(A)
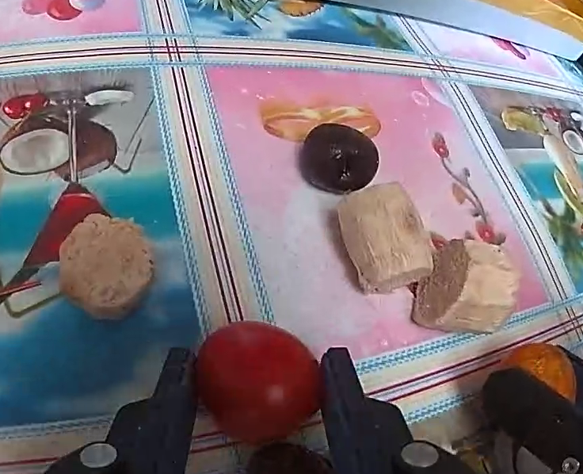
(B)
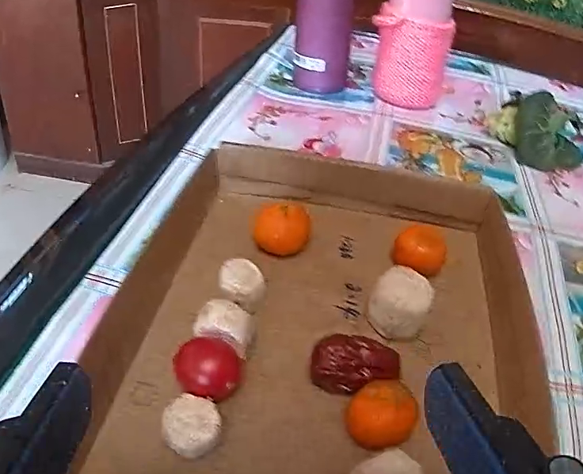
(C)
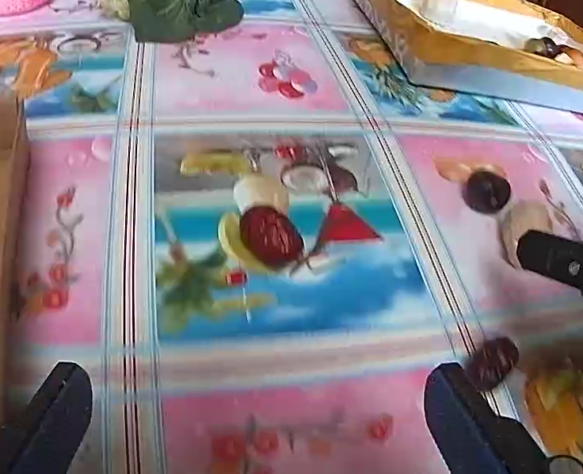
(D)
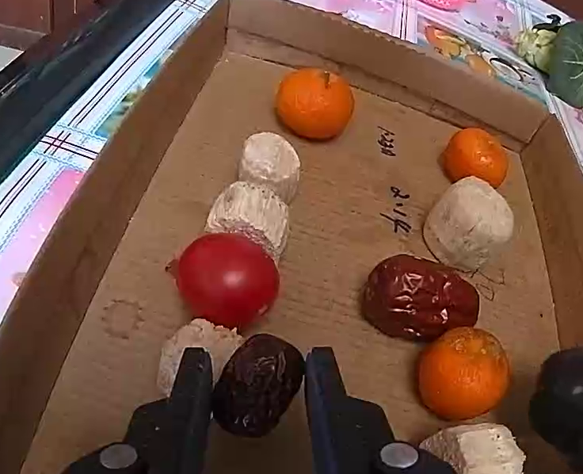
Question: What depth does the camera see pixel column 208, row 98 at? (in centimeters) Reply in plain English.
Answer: Maybe 23 centimeters.

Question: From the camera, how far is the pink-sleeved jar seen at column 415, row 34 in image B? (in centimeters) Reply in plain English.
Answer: Roughly 45 centimeters from the viewpoint.

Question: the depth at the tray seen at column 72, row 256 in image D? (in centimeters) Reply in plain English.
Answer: Approximately 13 centimeters.

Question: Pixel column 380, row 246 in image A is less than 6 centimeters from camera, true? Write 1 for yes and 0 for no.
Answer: 0

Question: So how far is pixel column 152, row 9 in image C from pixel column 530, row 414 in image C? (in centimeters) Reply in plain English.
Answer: 35 centimeters

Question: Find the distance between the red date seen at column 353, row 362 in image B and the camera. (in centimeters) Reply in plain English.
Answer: 22 centimeters, roughly.

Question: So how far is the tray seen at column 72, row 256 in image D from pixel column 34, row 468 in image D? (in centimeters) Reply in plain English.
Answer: approx 6 centimeters

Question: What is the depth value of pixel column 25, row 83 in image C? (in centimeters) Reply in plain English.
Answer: About 28 centimeters.

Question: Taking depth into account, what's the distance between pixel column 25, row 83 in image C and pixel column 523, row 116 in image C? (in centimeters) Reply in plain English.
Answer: That's roughly 37 centimeters.

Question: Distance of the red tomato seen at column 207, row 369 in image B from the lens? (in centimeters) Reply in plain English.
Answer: About 21 centimeters.

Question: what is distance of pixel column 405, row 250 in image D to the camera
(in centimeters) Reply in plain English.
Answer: It's 20 centimeters away.

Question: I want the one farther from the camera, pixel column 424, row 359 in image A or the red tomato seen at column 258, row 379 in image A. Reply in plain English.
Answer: Pixel column 424, row 359 in image A, by depth.

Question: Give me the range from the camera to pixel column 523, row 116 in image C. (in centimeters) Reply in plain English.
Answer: It's roughly 36 centimeters from the lens.

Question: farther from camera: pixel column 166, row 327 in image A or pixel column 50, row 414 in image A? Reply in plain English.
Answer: I think pixel column 166, row 327 in image A.

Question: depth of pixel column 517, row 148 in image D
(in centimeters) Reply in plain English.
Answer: 28 centimeters or so.

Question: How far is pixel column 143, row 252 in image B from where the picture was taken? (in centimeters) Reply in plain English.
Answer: Around 25 centimeters.

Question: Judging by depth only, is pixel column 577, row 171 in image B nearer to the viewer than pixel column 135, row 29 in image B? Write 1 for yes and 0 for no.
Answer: 1

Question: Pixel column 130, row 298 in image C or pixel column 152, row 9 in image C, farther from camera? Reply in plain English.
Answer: Farther: pixel column 152, row 9 in image C

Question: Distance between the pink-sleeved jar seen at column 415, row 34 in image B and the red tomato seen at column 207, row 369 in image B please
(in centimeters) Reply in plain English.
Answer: roughly 39 centimeters

